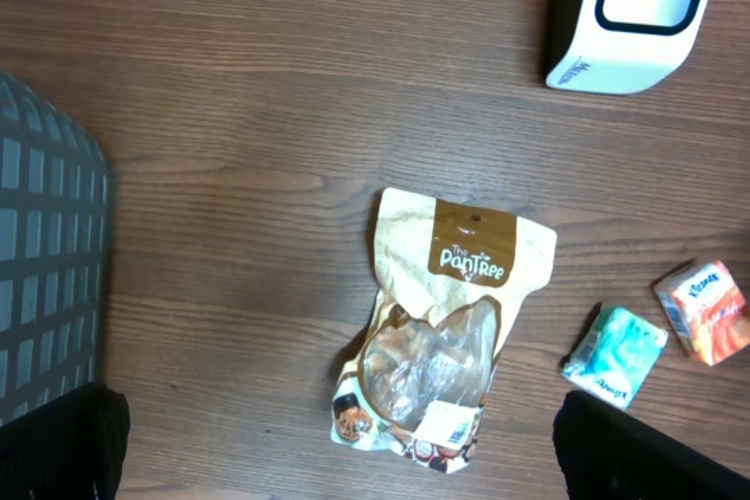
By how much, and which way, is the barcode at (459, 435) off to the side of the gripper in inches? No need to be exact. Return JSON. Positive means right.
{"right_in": 4}
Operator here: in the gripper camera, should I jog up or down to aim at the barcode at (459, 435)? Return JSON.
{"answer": "down"}
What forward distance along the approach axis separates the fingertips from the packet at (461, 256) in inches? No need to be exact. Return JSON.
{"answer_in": 10}
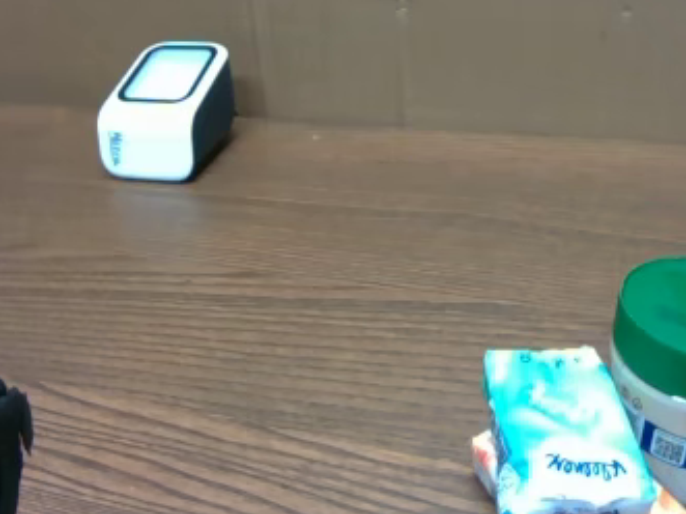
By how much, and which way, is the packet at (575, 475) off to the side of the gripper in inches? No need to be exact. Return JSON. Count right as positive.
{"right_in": 3}
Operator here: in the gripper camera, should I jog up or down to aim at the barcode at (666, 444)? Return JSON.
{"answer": "down"}
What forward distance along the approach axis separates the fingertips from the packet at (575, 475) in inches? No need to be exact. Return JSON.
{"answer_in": 4}
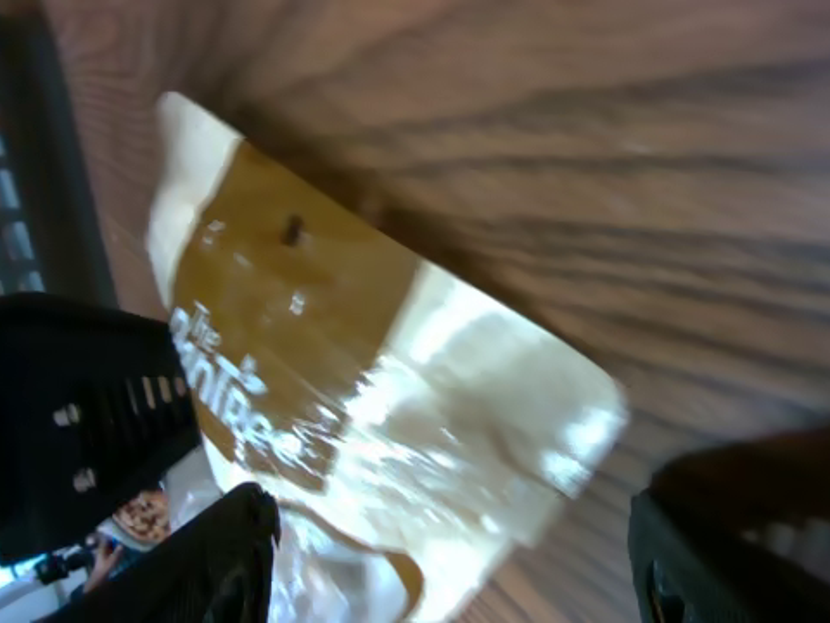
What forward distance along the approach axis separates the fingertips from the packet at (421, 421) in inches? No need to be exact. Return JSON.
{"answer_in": 1}
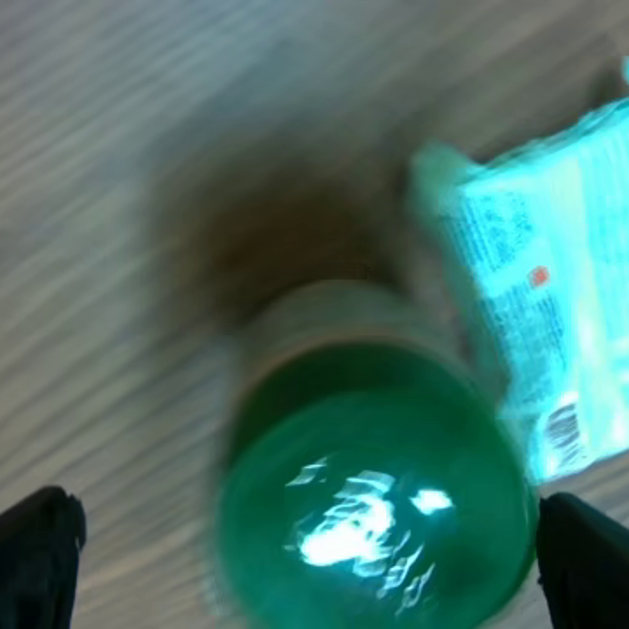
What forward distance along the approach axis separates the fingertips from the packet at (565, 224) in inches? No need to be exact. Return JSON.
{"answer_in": 3}
